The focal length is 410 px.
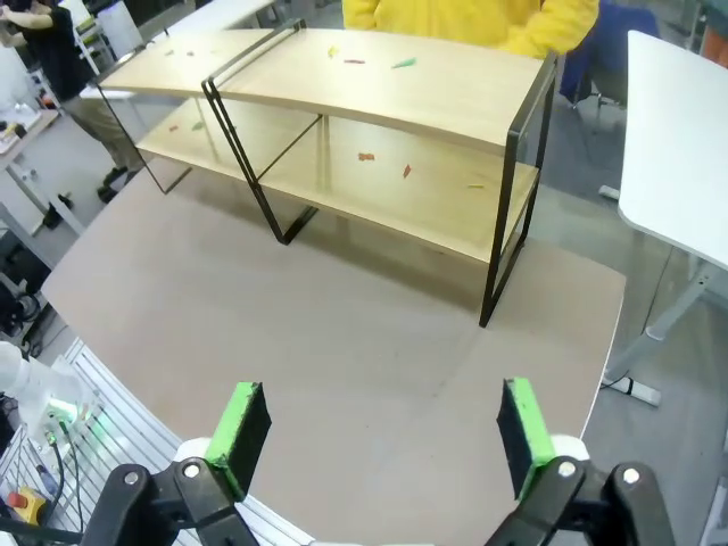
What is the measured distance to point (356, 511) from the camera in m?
0.494

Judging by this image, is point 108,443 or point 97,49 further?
point 97,49

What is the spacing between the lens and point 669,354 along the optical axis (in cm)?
135.6

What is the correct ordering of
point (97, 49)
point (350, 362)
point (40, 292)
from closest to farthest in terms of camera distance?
1. point (350, 362)
2. point (40, 292)
3. point (97, 49)

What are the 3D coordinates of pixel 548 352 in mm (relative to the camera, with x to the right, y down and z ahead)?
(279, 106, 572)

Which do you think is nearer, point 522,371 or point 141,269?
point 522,371

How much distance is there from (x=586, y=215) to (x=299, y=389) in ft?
5.823

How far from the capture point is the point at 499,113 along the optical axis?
1.212 feet

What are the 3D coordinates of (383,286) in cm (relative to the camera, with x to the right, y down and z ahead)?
(3.3, 0.7, 68.5)

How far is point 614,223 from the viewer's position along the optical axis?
5.791 feet

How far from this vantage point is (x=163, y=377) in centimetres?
65.1

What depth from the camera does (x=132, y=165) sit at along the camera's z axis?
2.334m

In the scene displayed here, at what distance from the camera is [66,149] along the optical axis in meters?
3.059

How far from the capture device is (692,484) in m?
1.053

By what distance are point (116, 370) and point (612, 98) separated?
2.584 metres

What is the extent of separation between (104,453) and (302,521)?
1.749 ft

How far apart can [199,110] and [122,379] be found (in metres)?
0.600

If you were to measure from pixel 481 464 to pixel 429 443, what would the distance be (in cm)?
7.9

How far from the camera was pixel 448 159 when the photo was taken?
0.597m

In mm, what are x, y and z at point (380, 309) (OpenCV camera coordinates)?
(27, 46, 661)

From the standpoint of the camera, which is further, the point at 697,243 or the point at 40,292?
the point at 40,292

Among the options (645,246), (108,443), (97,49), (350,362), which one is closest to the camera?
(350,362)

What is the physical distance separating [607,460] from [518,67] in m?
1.384
